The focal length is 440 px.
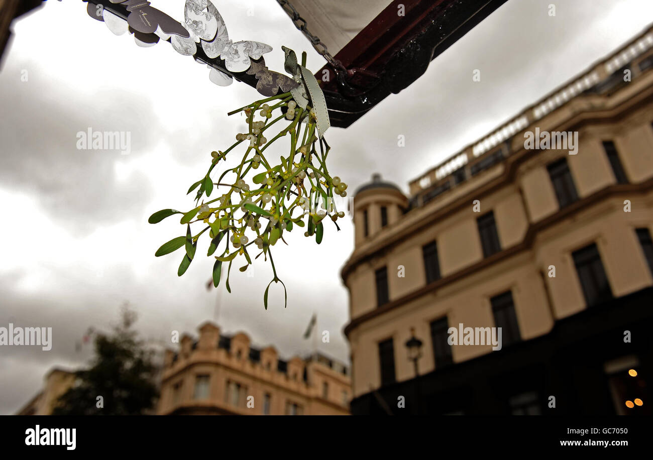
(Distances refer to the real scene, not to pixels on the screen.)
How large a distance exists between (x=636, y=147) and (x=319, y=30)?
15.8 metres

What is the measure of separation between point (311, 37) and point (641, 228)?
573 inches

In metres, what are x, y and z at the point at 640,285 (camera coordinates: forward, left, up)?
(11.77, -8.36, -1.49)

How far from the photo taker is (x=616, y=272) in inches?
488

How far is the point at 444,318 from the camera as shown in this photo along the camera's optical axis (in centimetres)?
1727

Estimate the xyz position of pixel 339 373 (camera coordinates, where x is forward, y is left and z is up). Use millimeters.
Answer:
(41438, -1203, -13463)

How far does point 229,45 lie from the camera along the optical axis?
1.65 metres

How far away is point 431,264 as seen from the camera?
19000mm

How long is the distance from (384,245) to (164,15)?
19.5 metres

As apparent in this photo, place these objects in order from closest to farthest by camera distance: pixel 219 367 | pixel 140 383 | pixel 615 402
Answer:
pixel 615 402, pixel 140 383, pixel 219 367

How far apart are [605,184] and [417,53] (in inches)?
572

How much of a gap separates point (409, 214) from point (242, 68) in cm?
1949

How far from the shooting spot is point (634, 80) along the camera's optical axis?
14922mm

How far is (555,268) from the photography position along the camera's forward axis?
13961mm

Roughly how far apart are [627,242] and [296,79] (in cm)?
1393

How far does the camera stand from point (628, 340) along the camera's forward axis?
11.7 m

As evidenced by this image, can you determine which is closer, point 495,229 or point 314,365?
point 495,229

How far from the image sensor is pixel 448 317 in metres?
17.1

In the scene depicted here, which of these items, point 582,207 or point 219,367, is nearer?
point 582,207

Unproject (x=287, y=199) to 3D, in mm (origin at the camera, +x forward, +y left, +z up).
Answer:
(1729, 152, 119)

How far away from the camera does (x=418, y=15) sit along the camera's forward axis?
1865 mm

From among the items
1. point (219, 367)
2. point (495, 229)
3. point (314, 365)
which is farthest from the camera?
point (314, 365)

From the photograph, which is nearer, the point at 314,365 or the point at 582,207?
the point at 582,207
